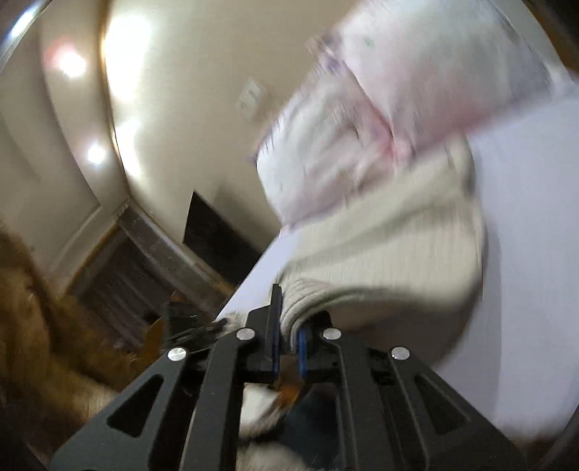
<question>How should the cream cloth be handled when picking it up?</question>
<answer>Pinch it gently by an edge and lift slowly so that it doesn't snag or bunch up.</answer>
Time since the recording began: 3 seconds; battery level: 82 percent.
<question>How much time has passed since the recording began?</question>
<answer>3 seconds have passed since the recording began.</answer>
<question>what's the real distance pixel x=265, y=127 to pixel x=267, y=70
Use centimetres. Tell me briefly.</question>
<answer>Between pixel x=265, y=127 and pixel x=267, y=70, the distance is 24.7 cm.</answer>
<question>What is the depth value of the beige wall at pixel x=203, y=108, in centimetres? Answer in a sentence.</question>
<answer>Seen from the camera, the beige wall at pixel x=203, y=108 lies at a depth of 91.6 cm.</answer>
<question>Please give distance of pixel x=131, y=244 from the beige wall at pixel x=203, y=108. Use centimetres. Answer in a sentence.</question>
<answer>Taking depth into account, pixel x=131, y=244 and the beige wall at pixel x=203, y=108 are 308.3 cm apart.</answer>
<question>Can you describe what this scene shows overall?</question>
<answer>A wrist or hand-held camera looks past black gripper parts toward a bed with a pale sheet and patterned pillows. A cream-coloured cloth is laid on the bed, with its near end close to the gripper. The view is tilted, and a beige wall with a light switch or socket plate is behind the bed.</answer>
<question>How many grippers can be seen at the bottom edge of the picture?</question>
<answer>One gripper</answer>
